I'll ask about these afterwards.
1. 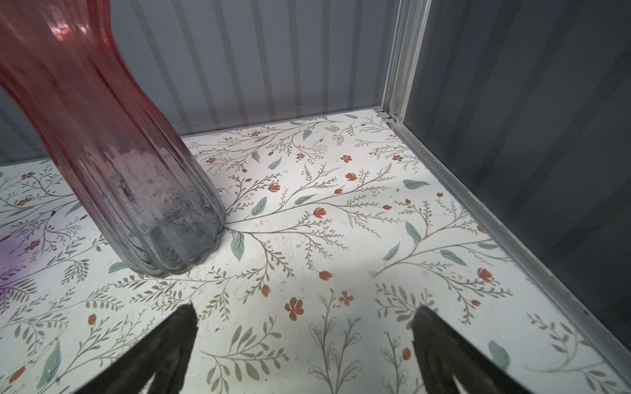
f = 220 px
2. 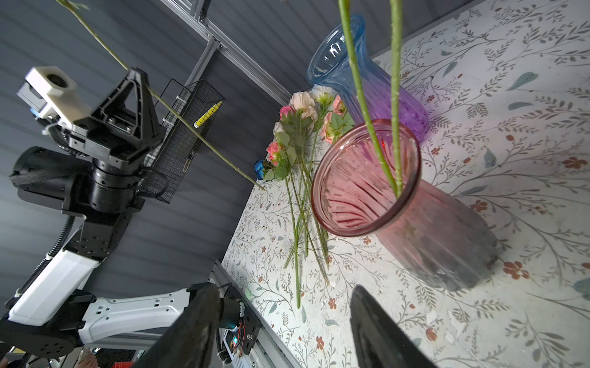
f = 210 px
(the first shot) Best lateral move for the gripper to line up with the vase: left.
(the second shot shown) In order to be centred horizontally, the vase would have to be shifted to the left.
